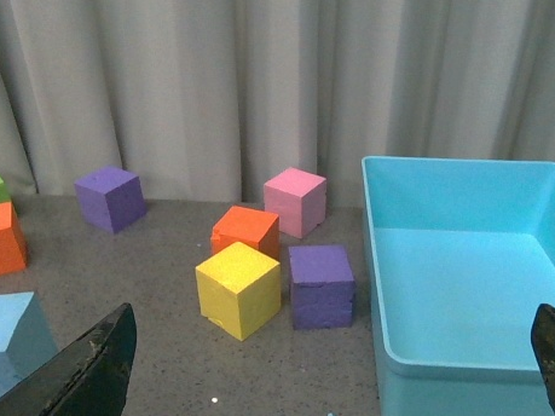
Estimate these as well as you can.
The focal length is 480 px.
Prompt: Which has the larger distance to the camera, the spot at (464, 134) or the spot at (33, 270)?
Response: the spot at (464, 134)

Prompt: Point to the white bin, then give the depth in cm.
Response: I can't find the white bin in this picture.

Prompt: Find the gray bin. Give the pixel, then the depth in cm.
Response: I can't tell, because I don't see any gray bin.

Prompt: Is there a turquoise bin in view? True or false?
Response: true

